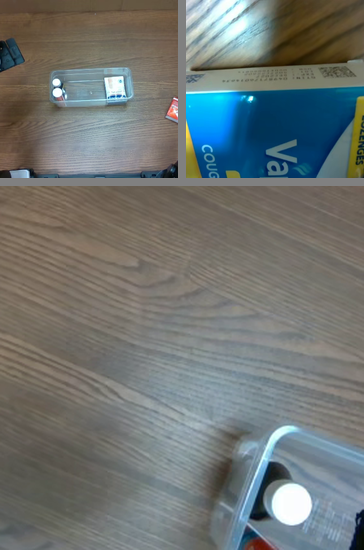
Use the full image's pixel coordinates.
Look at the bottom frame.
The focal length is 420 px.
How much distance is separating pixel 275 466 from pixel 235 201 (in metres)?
0.272

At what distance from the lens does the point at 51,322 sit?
1.316 feet

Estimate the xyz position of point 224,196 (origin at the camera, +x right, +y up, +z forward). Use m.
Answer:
(0.044, 0.179, 0.447)

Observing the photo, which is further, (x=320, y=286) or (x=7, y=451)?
(x=320, y=286)

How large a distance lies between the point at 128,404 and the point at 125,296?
0.106 metres

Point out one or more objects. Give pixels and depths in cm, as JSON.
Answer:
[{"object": "container", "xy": [253, 489], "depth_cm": 32.6}]

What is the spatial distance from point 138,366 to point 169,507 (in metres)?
0.139

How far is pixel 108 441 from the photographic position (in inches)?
15.68

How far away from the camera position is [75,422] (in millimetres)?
395

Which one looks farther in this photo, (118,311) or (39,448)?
(118,311)

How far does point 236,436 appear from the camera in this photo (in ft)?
1.380

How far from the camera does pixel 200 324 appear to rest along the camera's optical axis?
42.7 centimetres

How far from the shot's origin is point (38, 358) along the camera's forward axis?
0.395 metres

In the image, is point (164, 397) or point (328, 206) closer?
point (164, 397)

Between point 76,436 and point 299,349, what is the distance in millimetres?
240

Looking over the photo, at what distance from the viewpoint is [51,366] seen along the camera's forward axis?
15.62 inches

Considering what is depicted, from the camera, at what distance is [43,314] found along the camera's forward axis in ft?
1.315

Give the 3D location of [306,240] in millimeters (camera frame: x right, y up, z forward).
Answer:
(130, 134, 457)
